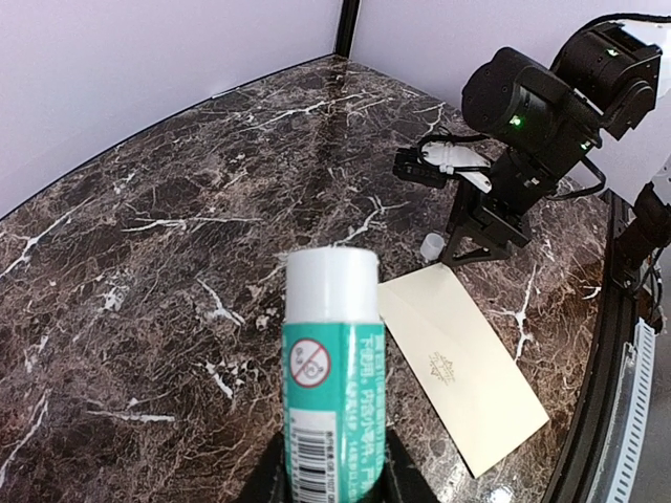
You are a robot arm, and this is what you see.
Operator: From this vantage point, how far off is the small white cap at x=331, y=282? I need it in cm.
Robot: about 7.3 cm
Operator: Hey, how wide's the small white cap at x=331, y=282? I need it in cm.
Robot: about 2.0 cm
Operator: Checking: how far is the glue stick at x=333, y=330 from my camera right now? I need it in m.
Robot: about 0.070 m
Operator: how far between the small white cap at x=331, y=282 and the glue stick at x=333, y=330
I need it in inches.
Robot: about 0.4 in
